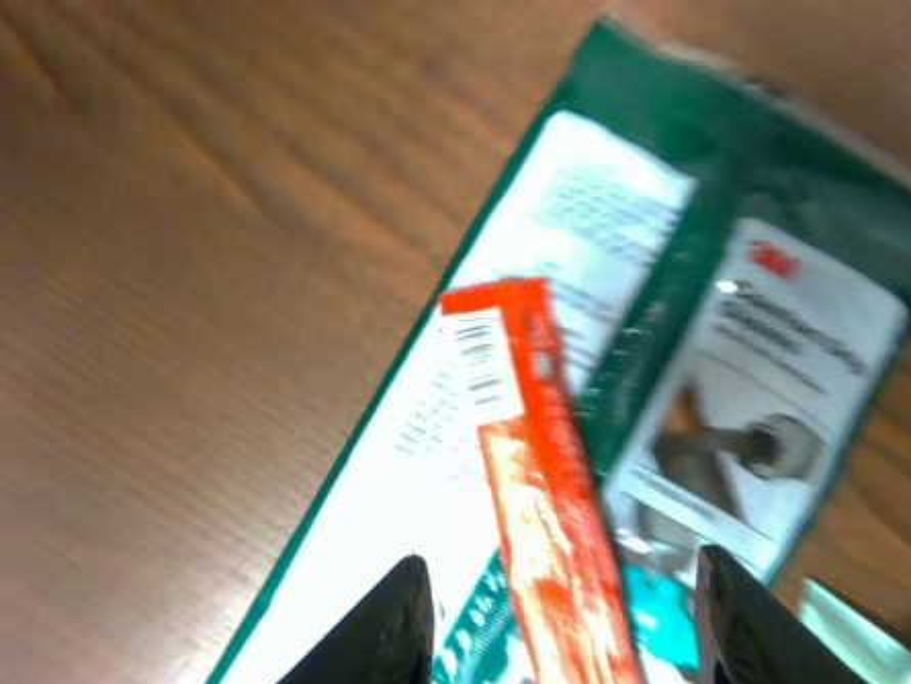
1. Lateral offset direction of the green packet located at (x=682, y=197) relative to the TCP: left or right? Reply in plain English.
Easy: right.
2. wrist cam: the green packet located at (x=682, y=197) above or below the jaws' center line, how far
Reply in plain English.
About 3.3 cm up.
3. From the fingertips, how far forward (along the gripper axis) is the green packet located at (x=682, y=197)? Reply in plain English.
Still 13.5 cm.
